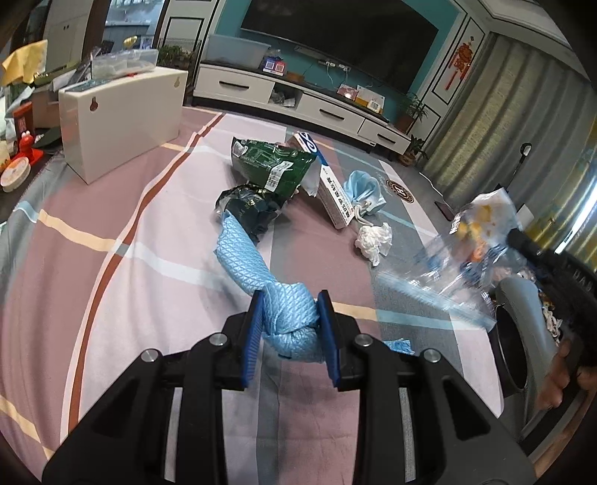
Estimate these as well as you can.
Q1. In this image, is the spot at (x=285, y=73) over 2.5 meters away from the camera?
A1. no

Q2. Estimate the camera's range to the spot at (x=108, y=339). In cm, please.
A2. Roughly 11.8 centimeters.

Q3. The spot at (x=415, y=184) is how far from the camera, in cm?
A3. Somewhere near 201.3 centimeters.

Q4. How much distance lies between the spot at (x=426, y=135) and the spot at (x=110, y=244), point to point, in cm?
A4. Just about 298.2 centimeters.

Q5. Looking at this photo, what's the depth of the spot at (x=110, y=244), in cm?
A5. Looks like 16.8 centimeters.

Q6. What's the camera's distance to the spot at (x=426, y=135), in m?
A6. Somewhere near 2.186 meters.

